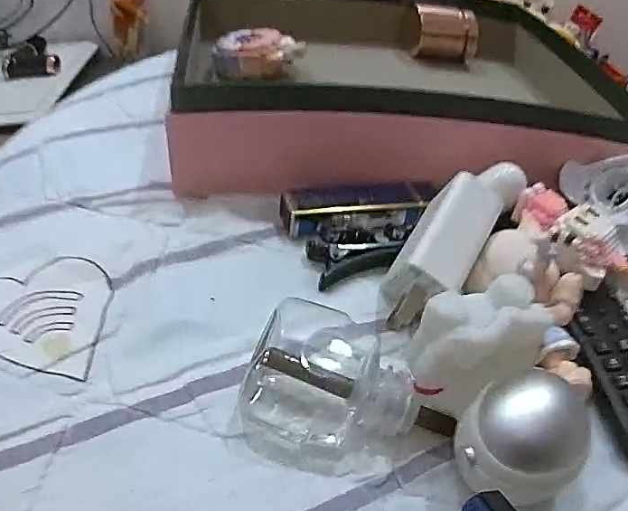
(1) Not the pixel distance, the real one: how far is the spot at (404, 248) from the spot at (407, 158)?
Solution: Roughly 6.6 cm.
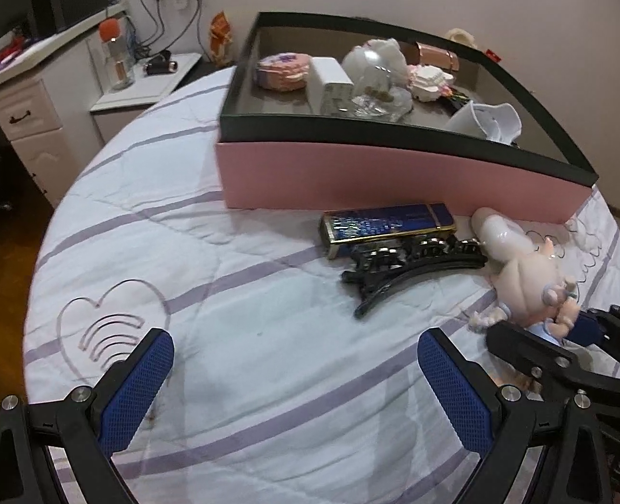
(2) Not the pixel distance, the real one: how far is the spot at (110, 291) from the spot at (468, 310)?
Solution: Roughly 18.7 cm.
